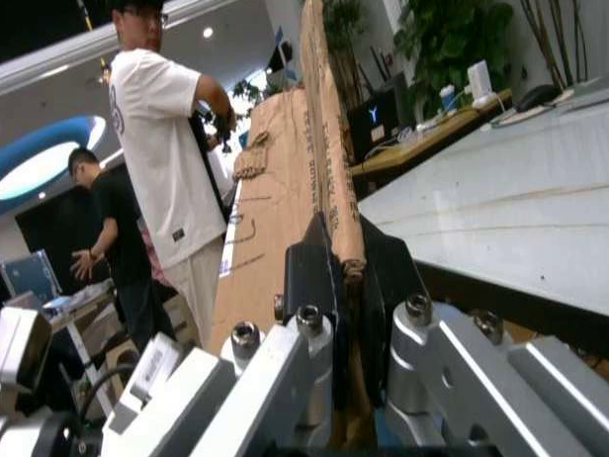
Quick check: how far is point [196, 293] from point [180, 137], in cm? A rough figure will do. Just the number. 50
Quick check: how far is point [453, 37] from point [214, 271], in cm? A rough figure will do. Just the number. 228
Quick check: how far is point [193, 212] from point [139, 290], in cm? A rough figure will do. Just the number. 113
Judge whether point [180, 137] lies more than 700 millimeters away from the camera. yep
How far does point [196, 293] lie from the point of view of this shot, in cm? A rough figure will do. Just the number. 139
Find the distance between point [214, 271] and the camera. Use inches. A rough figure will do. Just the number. 55
